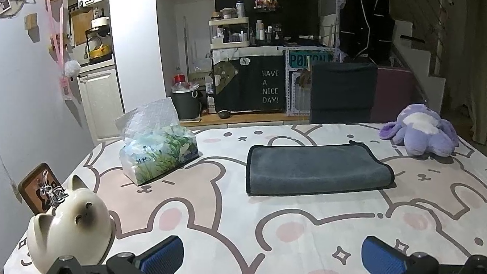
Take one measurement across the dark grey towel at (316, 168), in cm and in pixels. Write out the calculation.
Physical size ≈ 29.0 cm
Opposite edges: (245, 172), (388, 165)
Size in pixels = √((388 - 245)² + (172 - 165)²) = 143 px
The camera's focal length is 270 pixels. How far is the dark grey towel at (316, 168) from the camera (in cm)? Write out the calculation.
Distance = focal length × physical size / size in pixels = 270 × 29.0 / 143 = 54.8 cm
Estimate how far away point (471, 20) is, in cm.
201.9
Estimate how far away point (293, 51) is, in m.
1.988
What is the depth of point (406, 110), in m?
0.700
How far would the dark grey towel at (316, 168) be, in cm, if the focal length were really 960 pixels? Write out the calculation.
Distance = focal length × physical size / size in pixels = 960 × 29.0 / 143 = 194.7 cm
